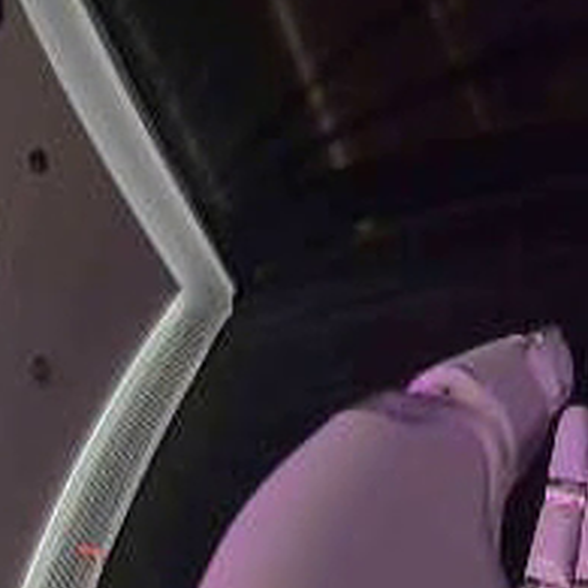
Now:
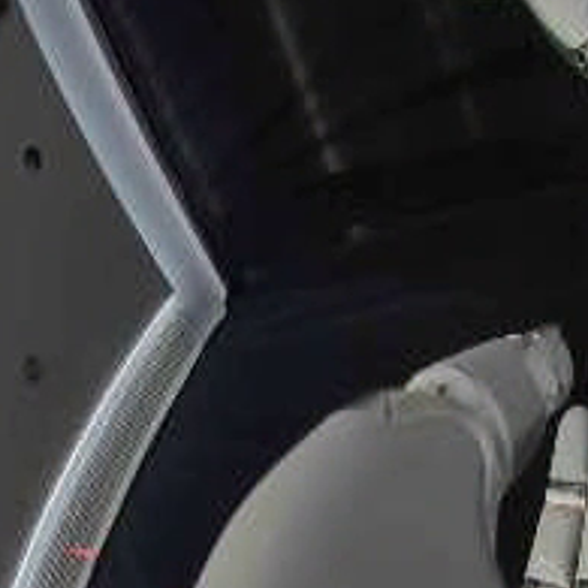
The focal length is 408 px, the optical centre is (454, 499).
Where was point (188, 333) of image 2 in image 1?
[196, 330]
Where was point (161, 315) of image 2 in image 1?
[169, 313]
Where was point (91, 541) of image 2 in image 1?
[100, 540]
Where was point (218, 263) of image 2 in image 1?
[225, 261]
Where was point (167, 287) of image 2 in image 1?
[174, 286]
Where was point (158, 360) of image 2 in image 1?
[165, 358]
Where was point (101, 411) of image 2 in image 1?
[108, 410]
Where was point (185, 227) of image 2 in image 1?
[192, 225]
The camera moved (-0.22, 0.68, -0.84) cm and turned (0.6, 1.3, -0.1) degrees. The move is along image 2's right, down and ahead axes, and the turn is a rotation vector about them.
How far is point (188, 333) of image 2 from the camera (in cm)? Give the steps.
In image 1: (196, 330)
Lens distortion: too large to triangulate
Estimated depth ≈ 150.1 cm
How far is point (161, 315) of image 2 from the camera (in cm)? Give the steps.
In image 1: (169, 313)
Lens distortion: too large to triangulate
Estimated depth ≈ 142.9 cm
